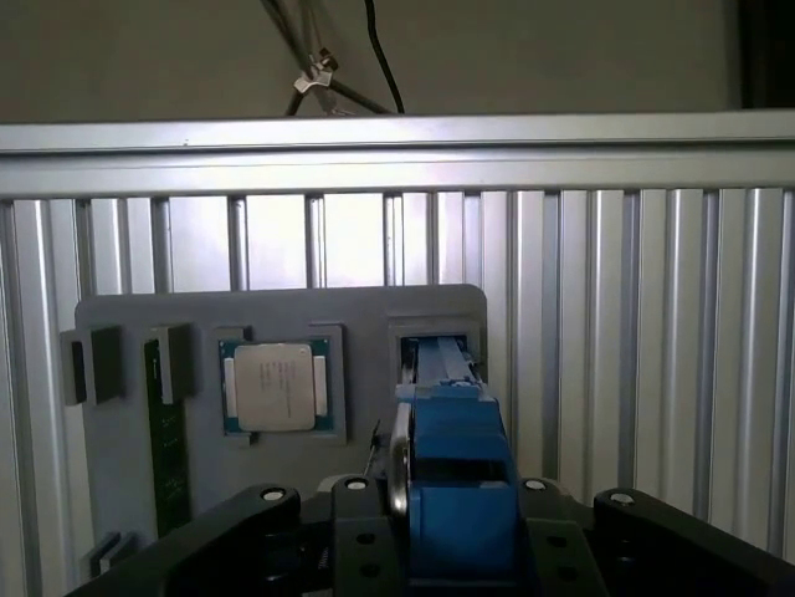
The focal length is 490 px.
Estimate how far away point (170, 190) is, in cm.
24.6
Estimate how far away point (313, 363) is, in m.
0.229
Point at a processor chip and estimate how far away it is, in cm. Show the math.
Location: (275, 376)
Opposite edges: (274, 343), (274, 430)
Apparent size = 430 − 343 = 87 px
Physical size ≈ 4.2 cm
Distance from the camera = focal length × physical size ÷ apparent size = 490 × 4.2 ÷ 87 = 23.7 cm
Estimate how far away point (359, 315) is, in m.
0.241
